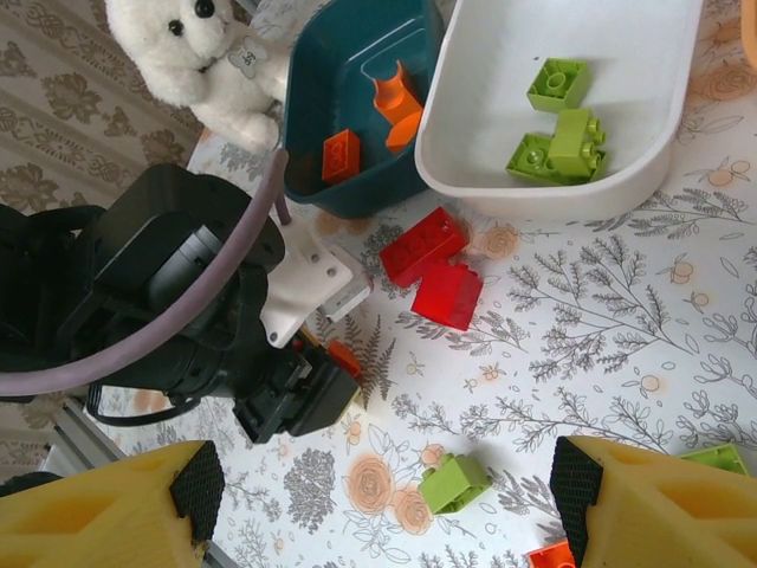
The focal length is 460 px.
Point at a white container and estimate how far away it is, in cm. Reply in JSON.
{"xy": [634, 44], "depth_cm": 32.8}
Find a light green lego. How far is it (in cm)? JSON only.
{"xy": [447, 488], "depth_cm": 27.4}
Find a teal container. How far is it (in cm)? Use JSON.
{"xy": [350, 46], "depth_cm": 51.1}
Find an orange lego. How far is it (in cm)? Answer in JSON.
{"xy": [343, 147], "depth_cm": 45.3}
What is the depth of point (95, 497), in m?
0.069
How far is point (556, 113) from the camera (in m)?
0.340
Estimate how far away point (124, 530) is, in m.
0.061
